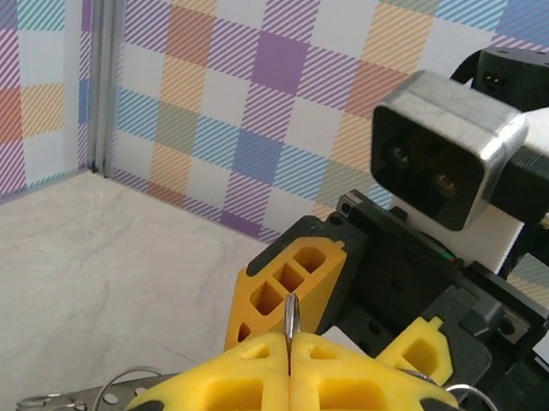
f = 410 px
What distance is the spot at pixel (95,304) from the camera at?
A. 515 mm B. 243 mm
A
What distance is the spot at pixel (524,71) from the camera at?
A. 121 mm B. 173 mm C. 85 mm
B
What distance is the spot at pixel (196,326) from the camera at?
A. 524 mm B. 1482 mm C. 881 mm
A
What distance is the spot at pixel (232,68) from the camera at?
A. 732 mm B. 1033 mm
A
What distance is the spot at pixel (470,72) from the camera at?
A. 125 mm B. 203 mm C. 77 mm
B
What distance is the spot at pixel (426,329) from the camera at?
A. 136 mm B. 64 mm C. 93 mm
A
